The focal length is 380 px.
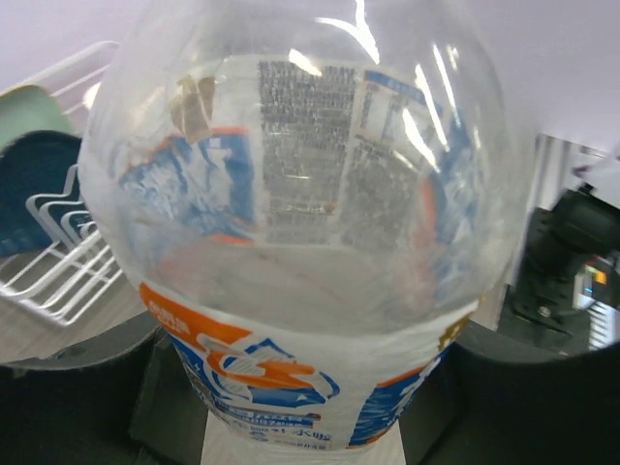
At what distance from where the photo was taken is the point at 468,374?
0.069m

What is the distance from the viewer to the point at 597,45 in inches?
22.54

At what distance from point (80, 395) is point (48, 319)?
47.7cm

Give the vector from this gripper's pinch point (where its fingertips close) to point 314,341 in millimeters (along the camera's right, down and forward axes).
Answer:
(4, -5, -104)

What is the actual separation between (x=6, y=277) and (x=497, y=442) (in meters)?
0.562

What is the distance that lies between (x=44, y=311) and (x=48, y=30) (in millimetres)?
433

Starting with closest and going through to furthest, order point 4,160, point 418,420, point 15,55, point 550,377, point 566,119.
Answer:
point 550,377 < point 418,420 < point 4,160 < point 15,55 < point 566,119

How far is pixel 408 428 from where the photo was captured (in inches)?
4.31

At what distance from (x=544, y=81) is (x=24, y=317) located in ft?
2.743

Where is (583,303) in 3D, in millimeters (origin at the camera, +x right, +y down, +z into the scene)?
(350, 89, 482)

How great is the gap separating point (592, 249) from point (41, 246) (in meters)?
0.641

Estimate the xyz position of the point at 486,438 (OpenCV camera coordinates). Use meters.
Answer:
(0.031, 0.036, 0.067)

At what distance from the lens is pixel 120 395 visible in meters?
0.066

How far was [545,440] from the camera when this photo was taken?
0.173ft

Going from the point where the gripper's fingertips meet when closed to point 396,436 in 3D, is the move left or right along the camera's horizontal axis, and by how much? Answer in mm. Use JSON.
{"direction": "right", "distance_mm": 89}

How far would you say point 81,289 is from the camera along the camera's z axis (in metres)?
0.450

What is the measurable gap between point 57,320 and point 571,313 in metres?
0.603

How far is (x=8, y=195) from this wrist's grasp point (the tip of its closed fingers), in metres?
0.422

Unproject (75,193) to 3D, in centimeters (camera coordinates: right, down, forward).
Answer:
(-29.6, -5.2, 47.2)

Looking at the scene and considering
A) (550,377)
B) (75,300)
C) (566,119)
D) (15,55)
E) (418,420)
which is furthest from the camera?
(566,119)

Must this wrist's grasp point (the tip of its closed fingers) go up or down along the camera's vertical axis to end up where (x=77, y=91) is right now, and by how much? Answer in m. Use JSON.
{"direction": "up", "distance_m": 0.253}

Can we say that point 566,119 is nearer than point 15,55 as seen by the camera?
No

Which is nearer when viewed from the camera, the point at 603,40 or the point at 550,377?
the point at 550,377

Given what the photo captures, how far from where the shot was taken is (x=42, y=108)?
50.7 centimetres

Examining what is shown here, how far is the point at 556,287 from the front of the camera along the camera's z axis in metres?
0.484

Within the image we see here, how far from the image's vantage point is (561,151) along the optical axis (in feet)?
2.220

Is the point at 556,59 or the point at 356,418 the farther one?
the point at 556,59
